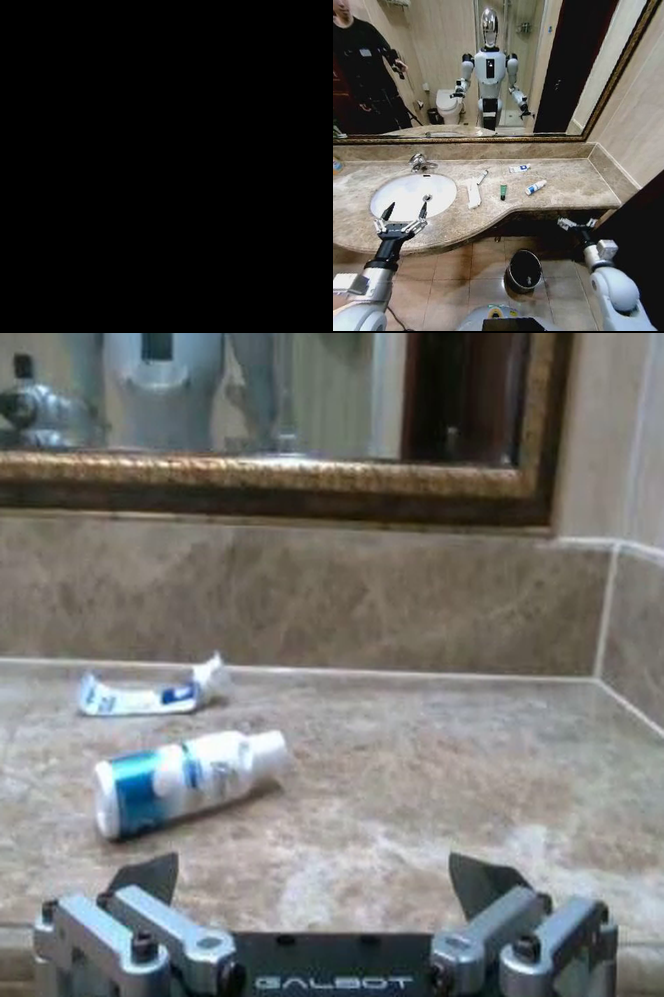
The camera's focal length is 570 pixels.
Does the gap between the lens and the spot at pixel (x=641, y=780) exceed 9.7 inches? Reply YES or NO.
YES
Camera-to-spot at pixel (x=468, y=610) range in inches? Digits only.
26.3
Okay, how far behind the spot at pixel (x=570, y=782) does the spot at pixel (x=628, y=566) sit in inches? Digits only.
6.4
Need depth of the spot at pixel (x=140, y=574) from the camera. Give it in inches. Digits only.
24.9
